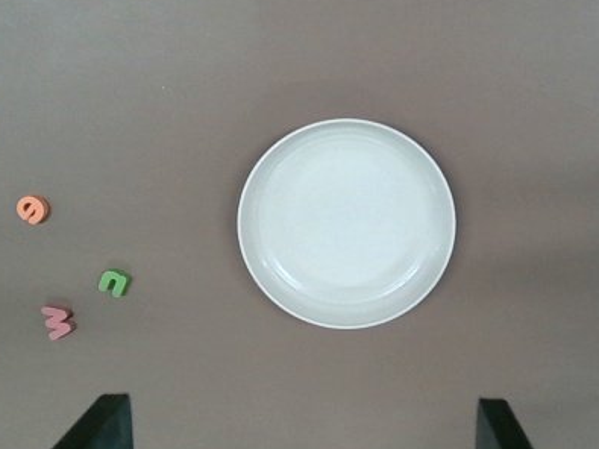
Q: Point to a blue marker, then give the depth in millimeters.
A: I can't see the blue marker here.
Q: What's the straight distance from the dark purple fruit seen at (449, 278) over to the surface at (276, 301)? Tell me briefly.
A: I can't tell, because I don't see any dark purple fruit.
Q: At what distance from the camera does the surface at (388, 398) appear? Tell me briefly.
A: 602 mm, roughly.
